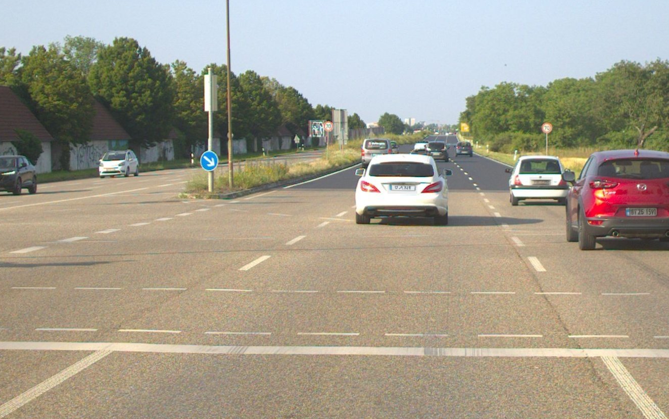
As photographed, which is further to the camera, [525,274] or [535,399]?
[525,274]

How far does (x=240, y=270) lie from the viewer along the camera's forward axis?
74.6 ft

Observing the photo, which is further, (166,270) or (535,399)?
(166,270)

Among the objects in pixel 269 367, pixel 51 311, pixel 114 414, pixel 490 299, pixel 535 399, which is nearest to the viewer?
pixel 114 414

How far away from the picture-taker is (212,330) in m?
15.3

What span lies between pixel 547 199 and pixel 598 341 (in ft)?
109

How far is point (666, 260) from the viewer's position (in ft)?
82.4

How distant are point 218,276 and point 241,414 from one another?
446 inches

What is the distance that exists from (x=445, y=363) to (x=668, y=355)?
1.87 meters

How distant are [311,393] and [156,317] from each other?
518cm

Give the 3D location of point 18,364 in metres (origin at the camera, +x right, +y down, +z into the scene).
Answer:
(-2.30, 1.12, 12.72)

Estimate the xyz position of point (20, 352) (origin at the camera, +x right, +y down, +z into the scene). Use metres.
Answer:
(-2.43, 1.10, 13.49)

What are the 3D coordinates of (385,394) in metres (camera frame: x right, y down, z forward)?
(0.33, 1.20, 11.34)

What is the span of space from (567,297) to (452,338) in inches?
174

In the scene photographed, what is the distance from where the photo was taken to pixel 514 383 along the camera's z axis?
11823 mm

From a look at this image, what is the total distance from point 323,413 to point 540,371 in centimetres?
256

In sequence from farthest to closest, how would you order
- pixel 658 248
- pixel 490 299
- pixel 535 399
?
pixel 658 248 > pixel 490 299 > pixel 535 399

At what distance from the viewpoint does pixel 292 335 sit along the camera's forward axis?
15.0m

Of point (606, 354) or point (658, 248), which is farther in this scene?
point (658, 248)

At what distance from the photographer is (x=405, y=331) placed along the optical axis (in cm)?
1521

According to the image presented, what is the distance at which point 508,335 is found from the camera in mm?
15055

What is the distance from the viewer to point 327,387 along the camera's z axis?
38.1 feet

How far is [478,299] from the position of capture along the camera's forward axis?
18631 mm
